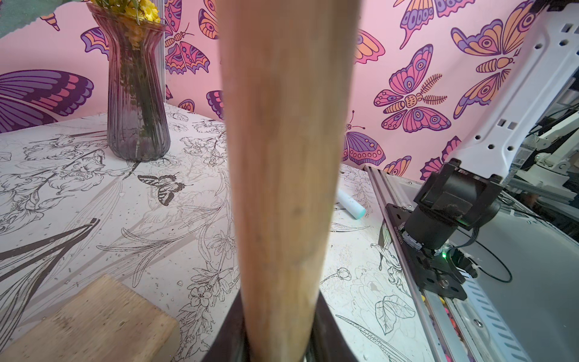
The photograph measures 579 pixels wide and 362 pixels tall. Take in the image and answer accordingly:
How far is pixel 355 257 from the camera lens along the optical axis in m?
0.322

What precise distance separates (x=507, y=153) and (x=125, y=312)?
45.0cm

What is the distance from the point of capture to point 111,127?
362 mm

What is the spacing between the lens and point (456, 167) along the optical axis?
0.294m

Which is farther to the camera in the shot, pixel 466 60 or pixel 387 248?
pixel 466 60

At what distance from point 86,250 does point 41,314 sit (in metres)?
0.064

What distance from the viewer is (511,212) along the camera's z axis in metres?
0.622

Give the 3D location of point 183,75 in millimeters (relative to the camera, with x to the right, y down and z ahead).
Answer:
(-319, -316, 676)

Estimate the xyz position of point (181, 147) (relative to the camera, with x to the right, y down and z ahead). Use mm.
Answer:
(-229, -65, 471)

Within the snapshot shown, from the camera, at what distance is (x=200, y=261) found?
25.1 centimetres

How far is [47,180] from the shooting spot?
0.295 m

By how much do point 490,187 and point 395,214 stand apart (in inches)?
7.18

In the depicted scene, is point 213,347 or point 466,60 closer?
point 213,347

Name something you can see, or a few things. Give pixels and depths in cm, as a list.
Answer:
- pale wood block (94, 319): 14.9 cm

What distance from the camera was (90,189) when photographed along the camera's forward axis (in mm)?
301

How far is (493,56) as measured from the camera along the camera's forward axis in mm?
476

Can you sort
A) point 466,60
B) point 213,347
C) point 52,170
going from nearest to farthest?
point 213,347 < point 52,170 < point 466,60

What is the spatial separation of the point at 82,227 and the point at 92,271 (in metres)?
0.067
